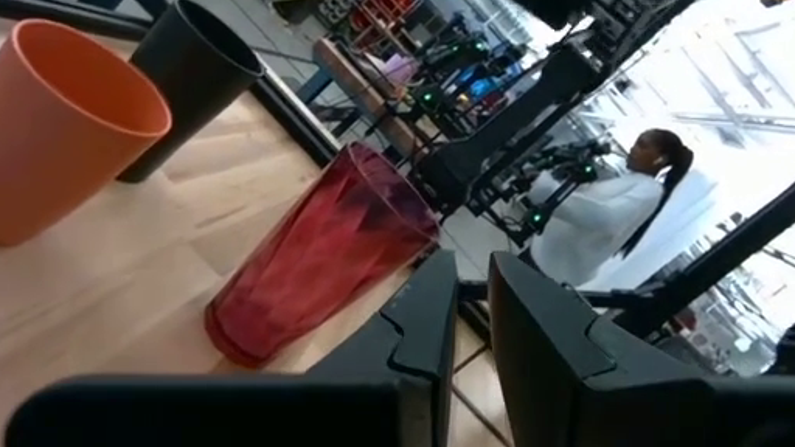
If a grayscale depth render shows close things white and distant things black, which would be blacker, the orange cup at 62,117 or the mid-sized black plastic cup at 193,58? the mid-sized black plastic cup
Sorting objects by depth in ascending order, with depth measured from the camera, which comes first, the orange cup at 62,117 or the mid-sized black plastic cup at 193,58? the orange cup
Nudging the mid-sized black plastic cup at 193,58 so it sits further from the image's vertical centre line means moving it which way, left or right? left
